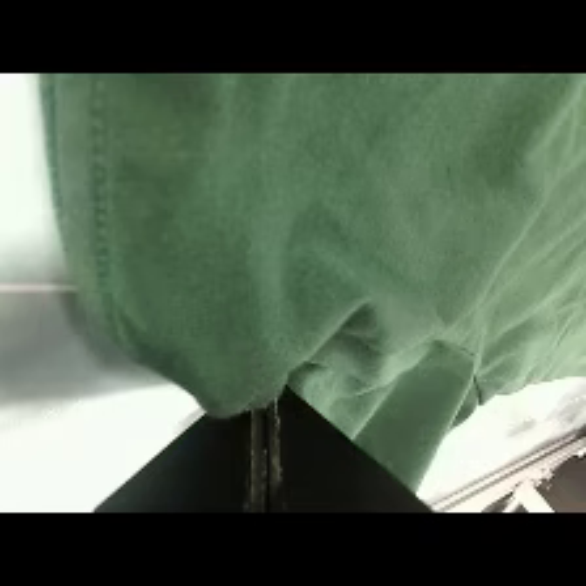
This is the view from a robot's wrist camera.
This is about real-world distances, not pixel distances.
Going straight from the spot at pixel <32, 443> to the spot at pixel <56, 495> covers 1 inch.
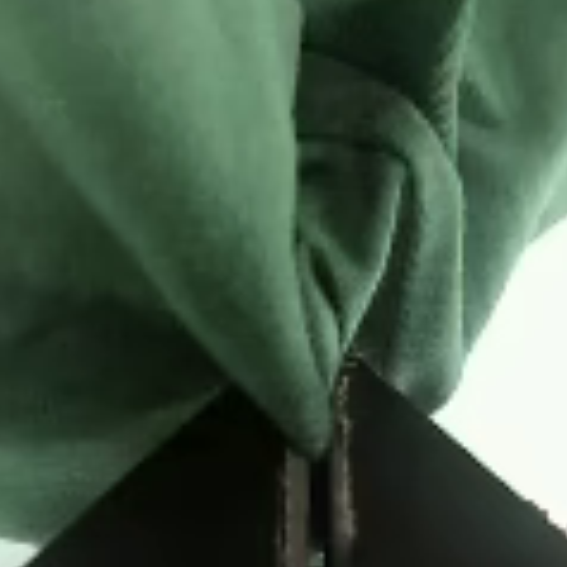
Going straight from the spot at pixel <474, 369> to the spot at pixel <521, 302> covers 1 inch.
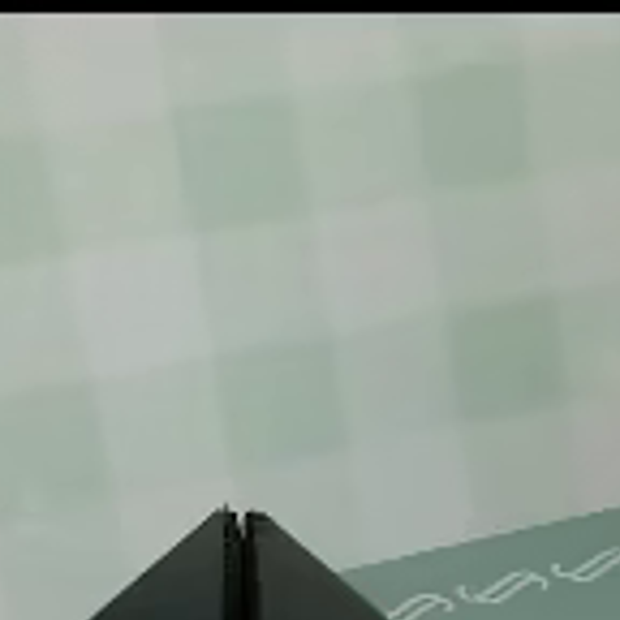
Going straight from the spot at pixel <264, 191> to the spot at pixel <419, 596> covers 6 inches.
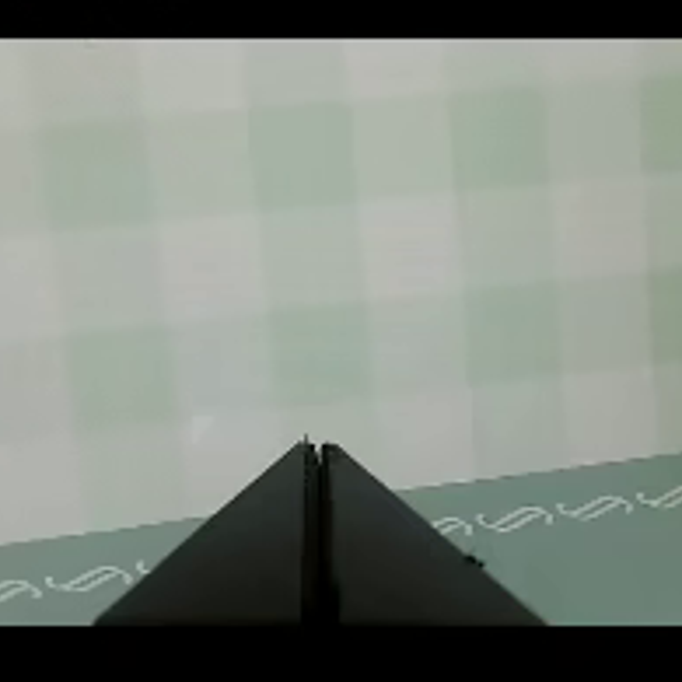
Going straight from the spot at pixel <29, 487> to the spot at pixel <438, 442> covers 6 inches.
